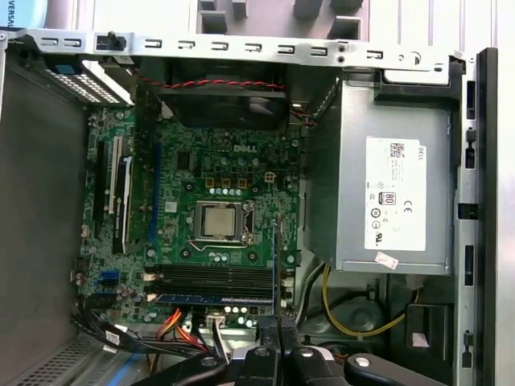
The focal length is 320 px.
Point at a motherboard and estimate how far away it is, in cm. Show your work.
Location: (190, 217)
Edge pixels: (84, 202), (297, 223)
Apparent size = sqrt((297 - 84)^2 + (223 - 202)^2) = 214 px
True size ≈ 24.2 cm
Depth = focal length * true size / apparent size = 320 * 24.2 / 214 = 36.2 cm
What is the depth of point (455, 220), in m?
0.215
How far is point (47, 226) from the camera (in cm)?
30.4
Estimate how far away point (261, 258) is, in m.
0.359
